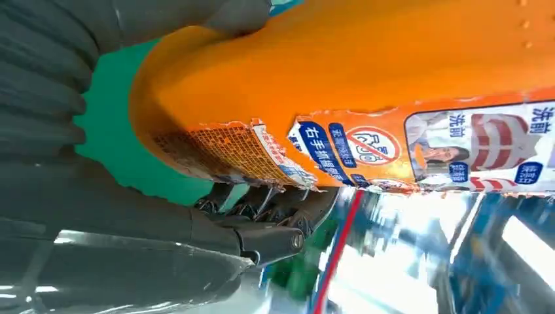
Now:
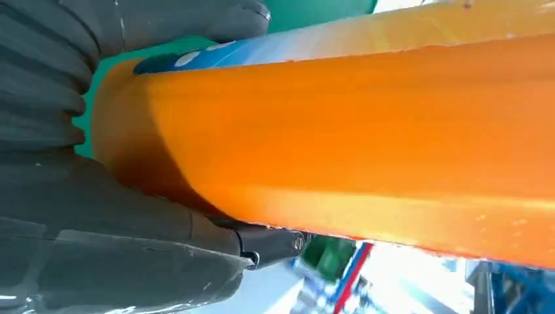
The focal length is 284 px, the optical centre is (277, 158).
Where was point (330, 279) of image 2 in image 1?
[300, 297]
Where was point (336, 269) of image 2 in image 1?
[304, 289]
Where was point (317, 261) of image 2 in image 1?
[285, 283]
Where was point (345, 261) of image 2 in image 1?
[312, 279]
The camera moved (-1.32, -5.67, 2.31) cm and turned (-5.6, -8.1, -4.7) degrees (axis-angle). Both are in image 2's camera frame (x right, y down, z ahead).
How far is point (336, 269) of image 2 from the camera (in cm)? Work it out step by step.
Match in image 1: (304, 289)
Lens distortion: small
Without the rotation = (304, 289) rotated by (5.6, 8.1, 4.7) degrees = (334, 262)
Parallax in y = 262 - 269 = -7 px, too small to triangulate
Depth ≈ 248.8 cm
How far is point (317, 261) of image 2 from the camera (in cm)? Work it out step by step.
Match in image 1: (285, 283)
Lens distortion: small
Without the rotation = (285, 283) rotated by (5.6, 8.1, 4.7) degrees = (316, 254)
Parallax in y = 254 - 261 = -7 px, too small to triangulate
Depth ≈ 252.7 cm
